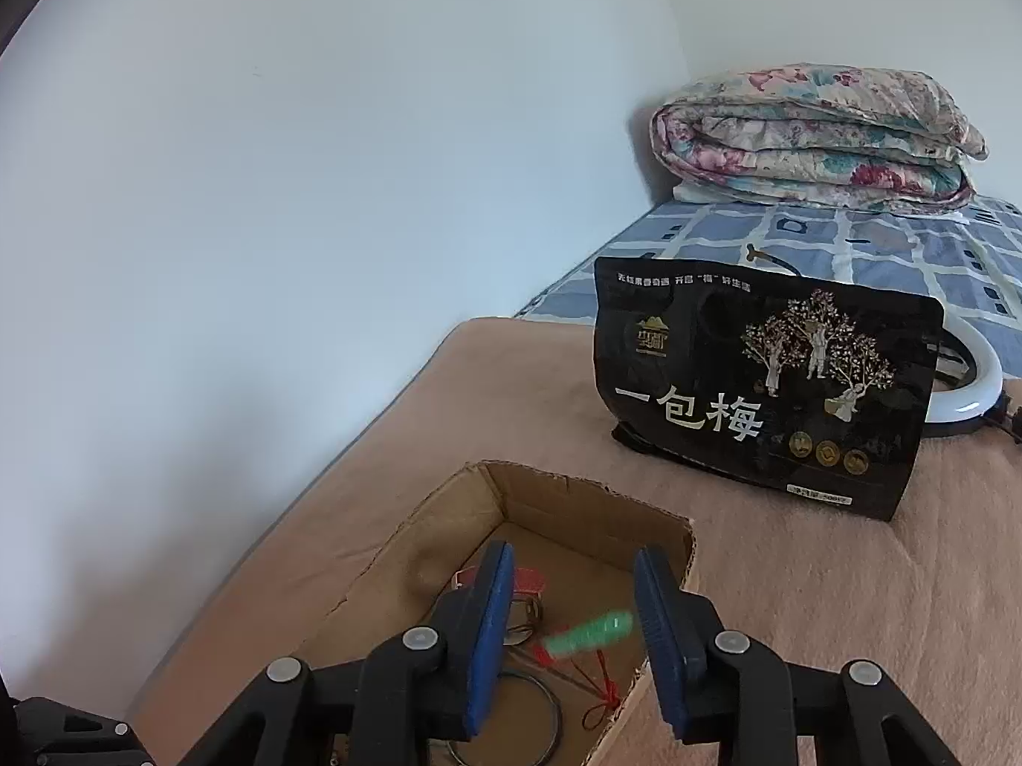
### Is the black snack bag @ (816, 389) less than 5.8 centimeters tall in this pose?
no

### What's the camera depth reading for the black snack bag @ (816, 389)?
24.7 centimeters

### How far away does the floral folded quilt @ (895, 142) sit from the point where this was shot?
58.0 centimeters

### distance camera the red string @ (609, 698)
21.9 centimeters

